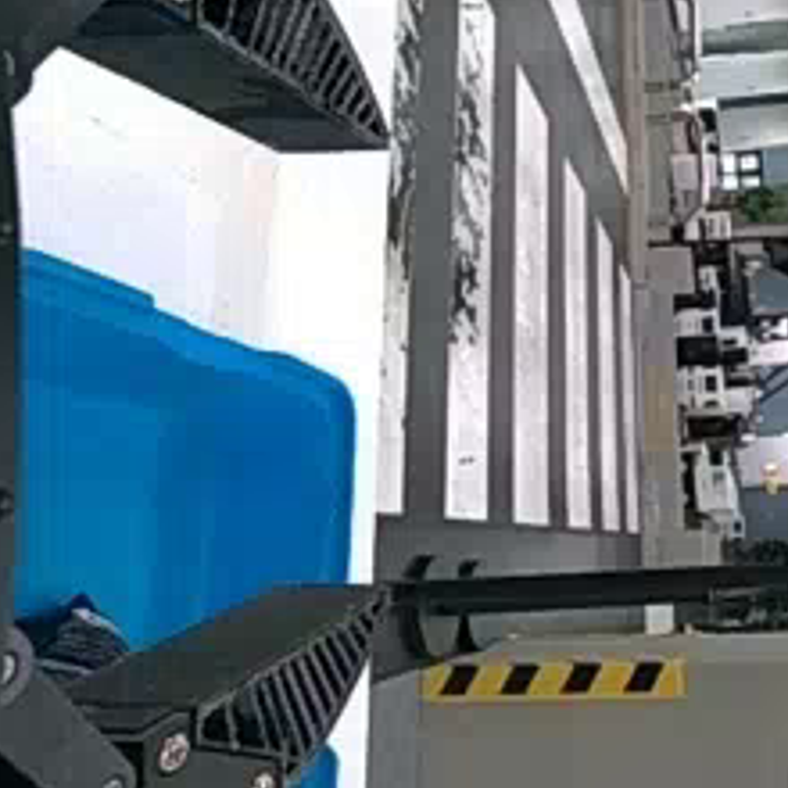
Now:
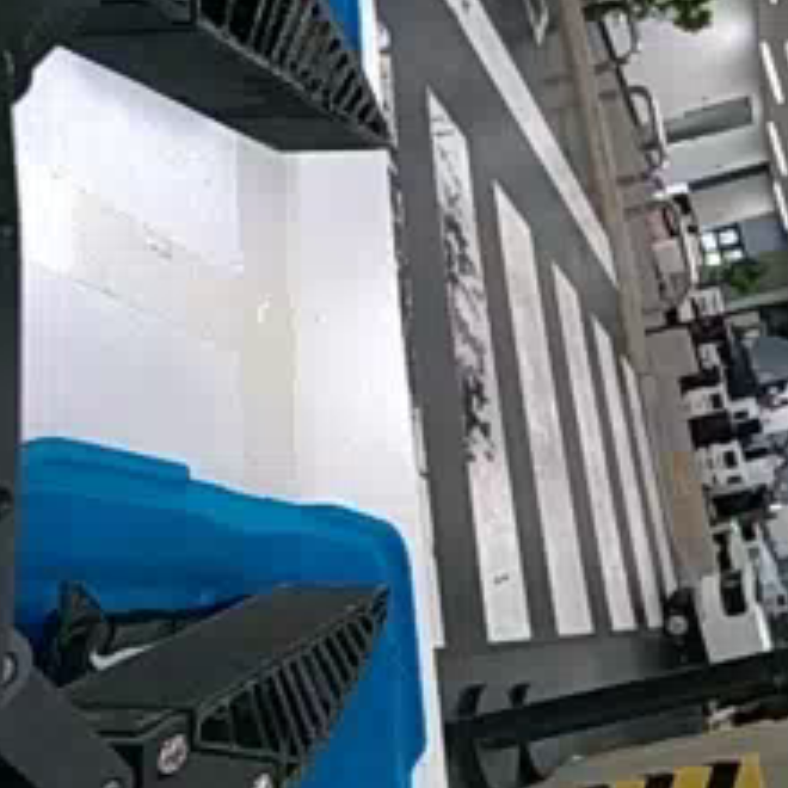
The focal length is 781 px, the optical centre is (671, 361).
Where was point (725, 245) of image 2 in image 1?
[744, 170]
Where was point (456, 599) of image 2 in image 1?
[419, 471]
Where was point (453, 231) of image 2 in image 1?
[467, 109]
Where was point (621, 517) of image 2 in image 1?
[594, 421]
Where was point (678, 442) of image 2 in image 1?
[663, 358]
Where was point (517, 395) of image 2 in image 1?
[509, 286]
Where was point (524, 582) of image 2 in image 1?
[488, 466]
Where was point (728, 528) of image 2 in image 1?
[697, 449]
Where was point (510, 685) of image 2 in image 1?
[460, 560]
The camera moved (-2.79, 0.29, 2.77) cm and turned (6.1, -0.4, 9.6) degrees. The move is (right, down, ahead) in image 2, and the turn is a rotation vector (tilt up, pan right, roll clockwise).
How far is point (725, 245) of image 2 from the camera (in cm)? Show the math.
Match in image 1: (744, 170)
Lens distortion: small
Without the rotation = (744, 170) rotated by (-6.1, 0.4, -9.6) degrees = (723, 246)
Shift in x = 723 − 725 = -2 px, too small to triangulate
Depth by eye ≈ 813.3 cm
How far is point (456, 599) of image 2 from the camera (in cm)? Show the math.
Match in image 1: (419, 471)
Lens distortion: small
Without the rotation = (419, 471) rotated by (-6.1, 0.4, -9.6) degrees = (448, 598)
Shift in x = 448 − 456 = -8 px, too small to triangulate
Depth by eye ≈ 237.9 cm
